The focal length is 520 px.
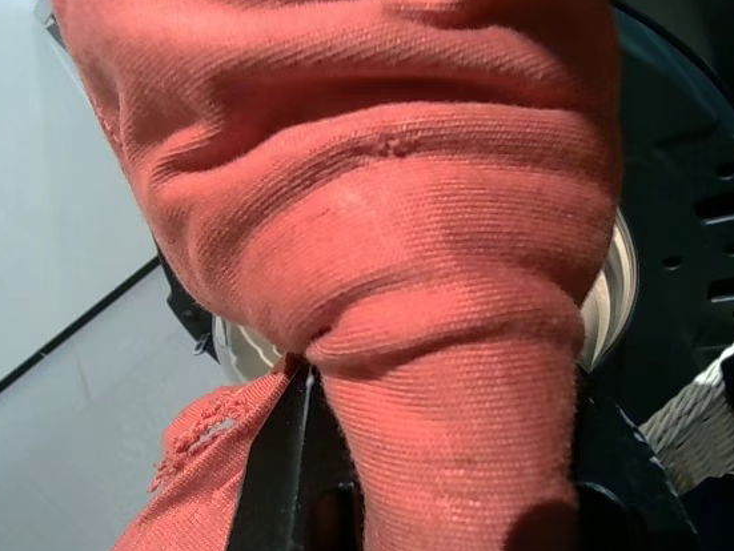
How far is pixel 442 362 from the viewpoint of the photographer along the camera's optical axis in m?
0.069

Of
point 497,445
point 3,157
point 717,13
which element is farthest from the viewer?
point 3,157

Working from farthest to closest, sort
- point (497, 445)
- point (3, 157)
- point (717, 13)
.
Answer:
point (3, 157) → point (717, 13) → point (497, 445)

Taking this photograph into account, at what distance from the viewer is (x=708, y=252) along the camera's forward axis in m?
0.289

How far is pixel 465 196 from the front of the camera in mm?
73

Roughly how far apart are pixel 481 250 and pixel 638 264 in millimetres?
277

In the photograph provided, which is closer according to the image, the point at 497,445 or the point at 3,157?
the point at 497,445

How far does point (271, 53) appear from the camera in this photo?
74mm

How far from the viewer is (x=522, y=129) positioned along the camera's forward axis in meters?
0.076

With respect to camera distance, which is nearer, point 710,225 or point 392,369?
point 392,369

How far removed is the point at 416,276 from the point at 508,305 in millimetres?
13

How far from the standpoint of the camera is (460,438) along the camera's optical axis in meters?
0.068

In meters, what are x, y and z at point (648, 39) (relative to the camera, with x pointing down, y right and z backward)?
(-0.107, 0.128, -0.233)

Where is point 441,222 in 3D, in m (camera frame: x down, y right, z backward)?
(-0.007, 0.010, -0.072)

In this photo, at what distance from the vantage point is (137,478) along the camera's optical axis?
92.0 cm

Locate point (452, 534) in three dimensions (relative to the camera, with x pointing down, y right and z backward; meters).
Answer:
(0.033, 0.011, -0.066)

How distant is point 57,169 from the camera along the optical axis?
128.8 cm

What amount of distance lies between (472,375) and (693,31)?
28.1 centimetres

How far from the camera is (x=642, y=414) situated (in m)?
0.390

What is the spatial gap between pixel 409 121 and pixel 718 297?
0.313 metres

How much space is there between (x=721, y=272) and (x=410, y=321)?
299 millimetres

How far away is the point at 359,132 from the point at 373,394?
3.7 cm

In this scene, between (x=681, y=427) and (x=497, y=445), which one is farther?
(x=681, y=427)
